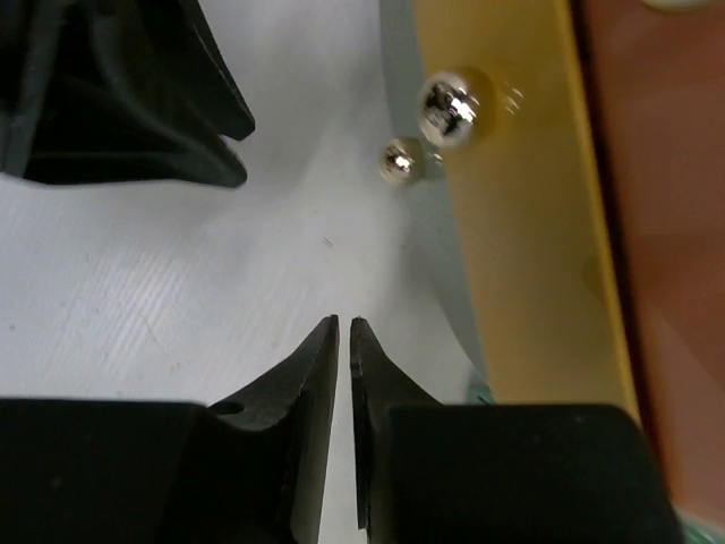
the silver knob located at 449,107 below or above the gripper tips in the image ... above
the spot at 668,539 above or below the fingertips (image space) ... below
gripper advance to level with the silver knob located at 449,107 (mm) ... 45
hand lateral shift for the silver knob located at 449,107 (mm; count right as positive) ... +32
